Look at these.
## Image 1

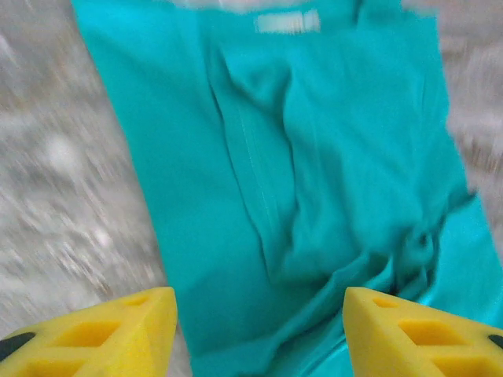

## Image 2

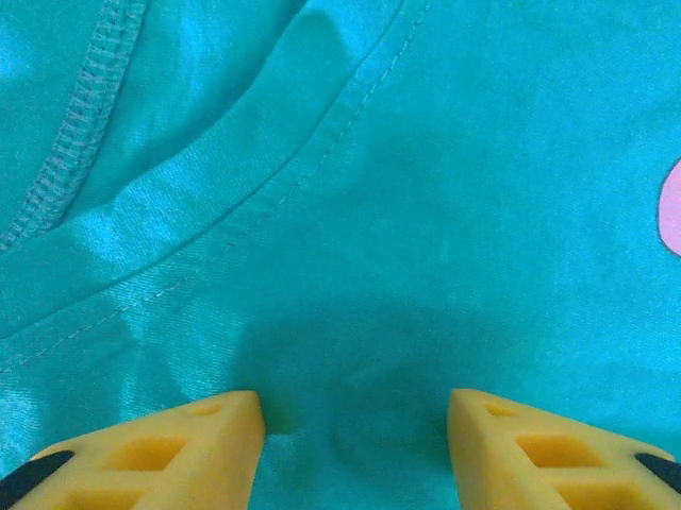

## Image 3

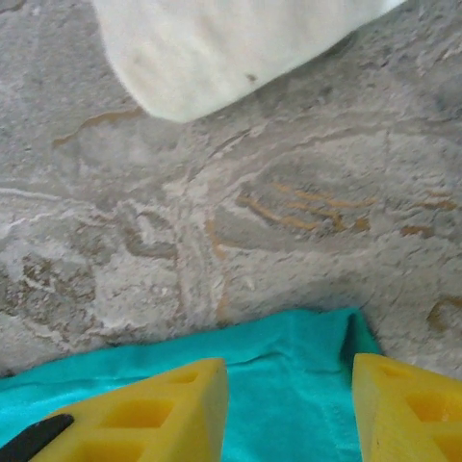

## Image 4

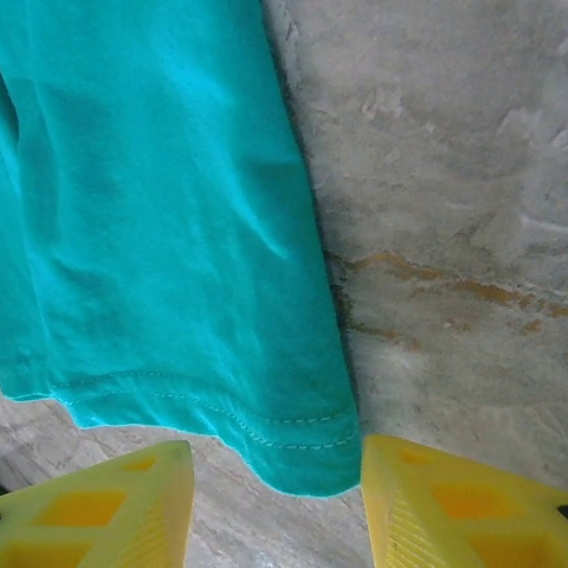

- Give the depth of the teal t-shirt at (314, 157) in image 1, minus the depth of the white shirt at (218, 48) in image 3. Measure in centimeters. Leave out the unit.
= 10.4
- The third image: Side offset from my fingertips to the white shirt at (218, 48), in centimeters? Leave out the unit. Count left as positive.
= 1.7
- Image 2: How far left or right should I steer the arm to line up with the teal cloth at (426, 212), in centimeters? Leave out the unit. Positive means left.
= -1.6
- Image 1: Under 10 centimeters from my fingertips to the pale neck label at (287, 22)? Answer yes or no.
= No
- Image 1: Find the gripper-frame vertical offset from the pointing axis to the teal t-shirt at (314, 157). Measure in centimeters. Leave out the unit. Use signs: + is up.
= 0.7
